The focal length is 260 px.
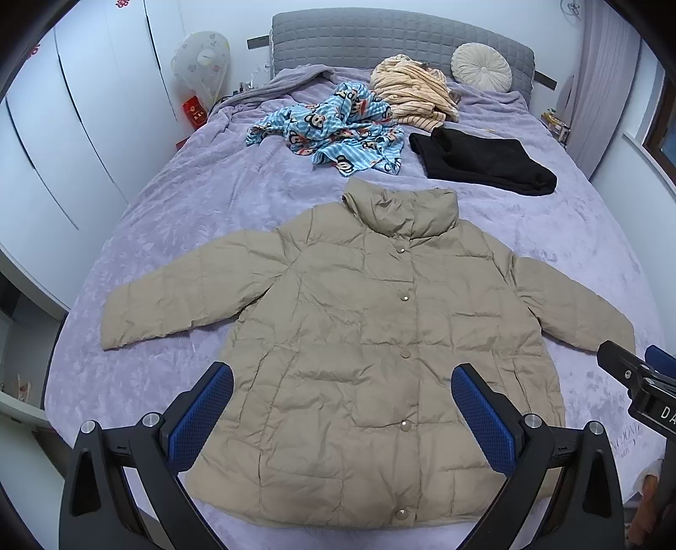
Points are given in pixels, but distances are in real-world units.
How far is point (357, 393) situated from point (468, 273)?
28.9cm

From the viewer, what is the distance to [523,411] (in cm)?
29.6

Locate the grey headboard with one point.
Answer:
(380,39)

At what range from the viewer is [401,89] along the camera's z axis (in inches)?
30.60

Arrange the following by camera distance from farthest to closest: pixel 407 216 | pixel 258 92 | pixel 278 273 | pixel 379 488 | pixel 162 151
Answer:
1. pixel 162 151
2. pixel 258 92
3. pixel 407 216
4. pixel 278 273
5. pixel 379 488

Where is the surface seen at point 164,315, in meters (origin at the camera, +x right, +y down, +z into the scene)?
(-0.328, 0.047, 0.406)

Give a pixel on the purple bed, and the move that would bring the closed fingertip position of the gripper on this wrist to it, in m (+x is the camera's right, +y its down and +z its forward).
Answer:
(169, 211), offset (-0.451, -0.242, 0.430)

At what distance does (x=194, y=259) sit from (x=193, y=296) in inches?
3.15

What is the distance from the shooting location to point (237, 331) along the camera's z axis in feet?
1.279

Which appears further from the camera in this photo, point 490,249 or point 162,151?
point 162,151

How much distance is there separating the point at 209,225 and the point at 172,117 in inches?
67.90

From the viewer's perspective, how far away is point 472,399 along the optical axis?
8.8cm

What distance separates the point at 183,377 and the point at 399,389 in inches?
13.27

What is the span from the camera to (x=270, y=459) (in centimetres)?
26.9

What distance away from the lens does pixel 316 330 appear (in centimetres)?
38.0

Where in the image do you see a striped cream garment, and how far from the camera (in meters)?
(413, 93), 0.756 meters

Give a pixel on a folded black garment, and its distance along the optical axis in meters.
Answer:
[481, 163], 0.609 meters

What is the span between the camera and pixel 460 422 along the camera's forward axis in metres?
0.298

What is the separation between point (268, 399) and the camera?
1.031 feet

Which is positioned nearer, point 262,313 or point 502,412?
point 502,412

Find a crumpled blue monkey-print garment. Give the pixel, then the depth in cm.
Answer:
(338, 131), 65.5 cm

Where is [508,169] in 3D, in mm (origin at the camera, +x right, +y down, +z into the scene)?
(514, -367, 619)

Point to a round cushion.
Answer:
(481, 67)
